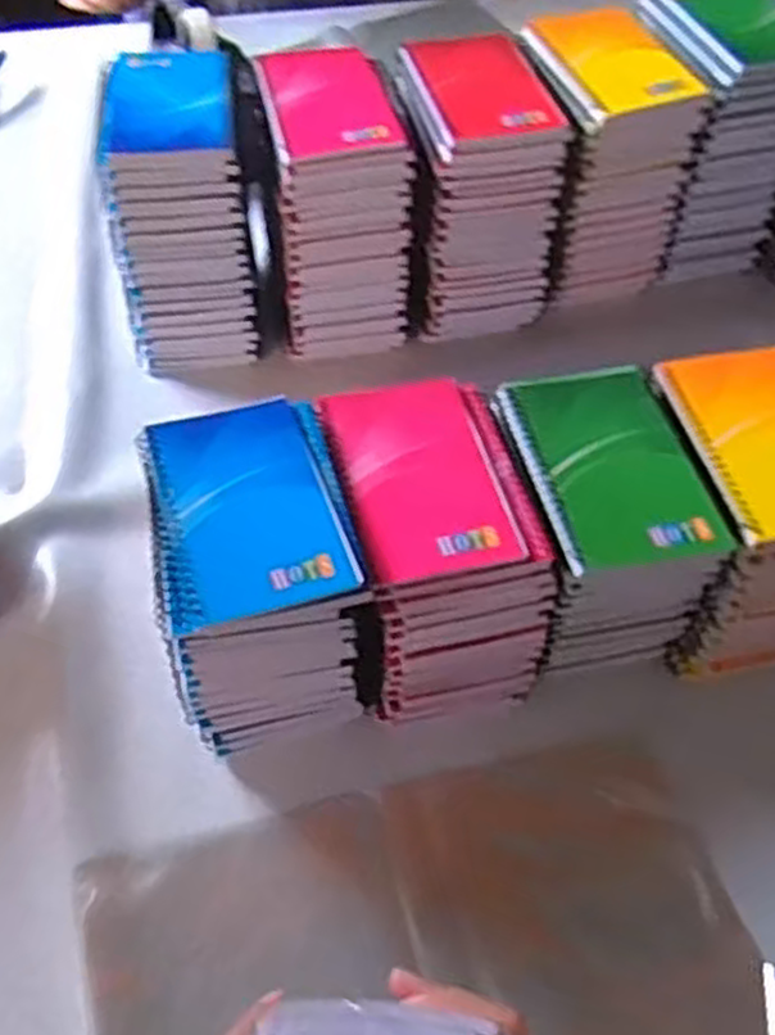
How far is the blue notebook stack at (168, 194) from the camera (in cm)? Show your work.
Opposite edges: (154, 52), (196, 370)
Physical size: about 24.2 cm
Size in pixels = sqrt((196 - 154)^2 + (370 - 52)^2) = 321 px
Focal length: about 940 px
Depth = focal length * physical size / size in pixels = 940 * 24.2 / 321 = 70.9 cm
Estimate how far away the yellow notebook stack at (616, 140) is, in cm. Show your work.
Opposite edges: (605, 7), (640, 290)
Physical size: about 23.1 cm
Size in pixels = sqrt((640 - 605)^2 + (290 - 7)^2) = 285 px
Depth = focal length * physical size / size in pixels = 940 * 23.1 / 285 = 76.2 cm
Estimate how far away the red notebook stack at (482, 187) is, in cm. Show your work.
Opposite edges: (476, 36), (500, 333)
Physical size: about 22.7 cm
Size in pixels = sqrt((500 - 476)^2 + (333 - 36)^2) = 298 px
Depth = focal length * physical size / size in pixels = 940 * 22.7 / 298 = 71.6 cm
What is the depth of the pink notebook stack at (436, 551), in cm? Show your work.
Opposite edges: (417, 382), (478, 704)
Physical size: about 19.1 cm
Size in pixels = sqrt((478 - 417)^2 + (704 - 382)^2) = 328 px
Depth = focal length * physical size / size in pixels = 940 * 19.1 / 328 = 54.7 cm
